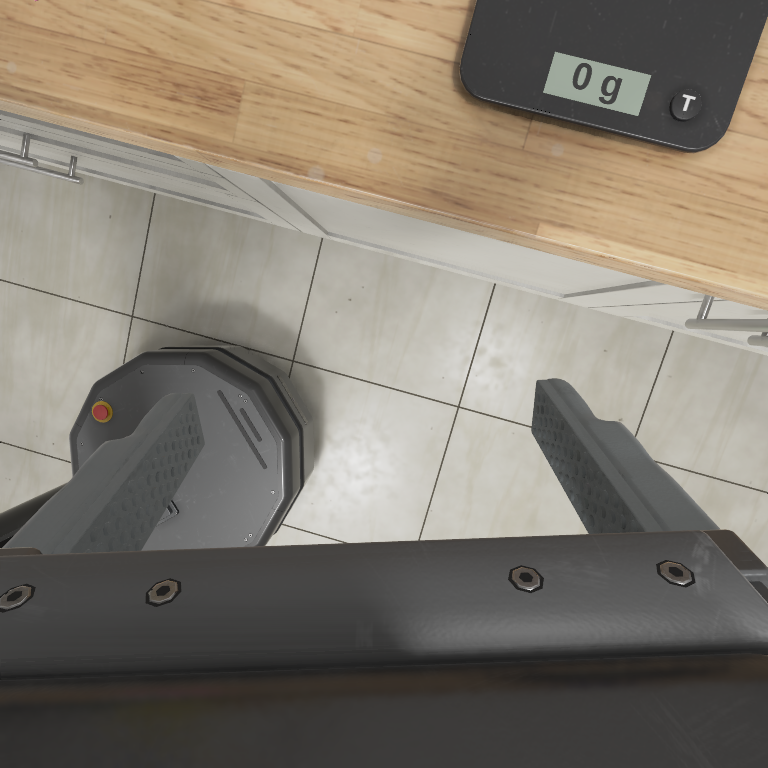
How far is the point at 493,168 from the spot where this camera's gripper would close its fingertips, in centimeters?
24.1

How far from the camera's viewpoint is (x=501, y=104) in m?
0.308

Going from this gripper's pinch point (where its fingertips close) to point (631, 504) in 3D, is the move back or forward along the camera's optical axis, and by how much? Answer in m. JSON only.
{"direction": "back", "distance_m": 0.062}

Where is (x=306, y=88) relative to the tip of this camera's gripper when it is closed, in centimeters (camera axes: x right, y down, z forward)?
(-4.7, -21.0, 16.9)

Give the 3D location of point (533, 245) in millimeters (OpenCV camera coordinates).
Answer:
(109, -101, 356)

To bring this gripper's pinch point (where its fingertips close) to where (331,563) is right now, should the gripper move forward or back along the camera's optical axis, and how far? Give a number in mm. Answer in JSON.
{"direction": "back", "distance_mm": 92}

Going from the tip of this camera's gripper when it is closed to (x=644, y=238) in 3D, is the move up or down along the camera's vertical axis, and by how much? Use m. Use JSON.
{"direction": "up", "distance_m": 0.107}

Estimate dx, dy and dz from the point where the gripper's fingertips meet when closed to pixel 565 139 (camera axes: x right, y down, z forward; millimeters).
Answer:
(126, -171, 160)

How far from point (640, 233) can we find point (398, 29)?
8.26 inches

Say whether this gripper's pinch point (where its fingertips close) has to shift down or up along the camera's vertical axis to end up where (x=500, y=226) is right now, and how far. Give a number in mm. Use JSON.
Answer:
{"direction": "up", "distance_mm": 117}

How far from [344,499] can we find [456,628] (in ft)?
4.279

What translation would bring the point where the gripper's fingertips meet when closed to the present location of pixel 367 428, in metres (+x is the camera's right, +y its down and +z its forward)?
(-0.038, 0.109, 1.133)

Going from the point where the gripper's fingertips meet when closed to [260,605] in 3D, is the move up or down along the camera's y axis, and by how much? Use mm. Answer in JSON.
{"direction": "down", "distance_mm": 20}

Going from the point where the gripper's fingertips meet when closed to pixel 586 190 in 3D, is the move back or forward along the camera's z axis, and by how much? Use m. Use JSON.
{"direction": "forward", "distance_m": 0.163}

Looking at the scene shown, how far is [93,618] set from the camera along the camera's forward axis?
0.212 ft

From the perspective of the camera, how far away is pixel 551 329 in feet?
4.016

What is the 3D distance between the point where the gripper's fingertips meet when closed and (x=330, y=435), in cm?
115.9

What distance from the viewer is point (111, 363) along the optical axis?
1330 millimetres

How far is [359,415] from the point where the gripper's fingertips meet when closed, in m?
1.134

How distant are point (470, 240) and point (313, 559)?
0.661 meters
